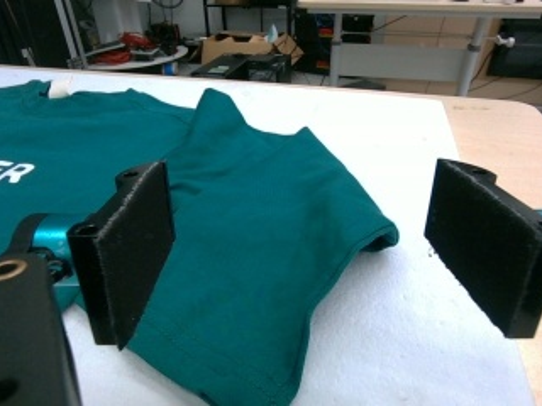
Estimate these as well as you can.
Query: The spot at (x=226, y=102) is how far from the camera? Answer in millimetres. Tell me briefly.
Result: About 312 millimetres.
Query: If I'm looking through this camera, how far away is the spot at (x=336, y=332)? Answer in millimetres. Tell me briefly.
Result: About 156 millimetres from the camera.
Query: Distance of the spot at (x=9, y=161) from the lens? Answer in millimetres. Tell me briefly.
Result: 275 millimetres or so.
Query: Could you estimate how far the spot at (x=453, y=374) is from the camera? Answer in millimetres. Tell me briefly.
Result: About 141 millimetres from the camera.
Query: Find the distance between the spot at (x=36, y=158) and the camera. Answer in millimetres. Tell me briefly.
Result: 281 millimetres, roughly.
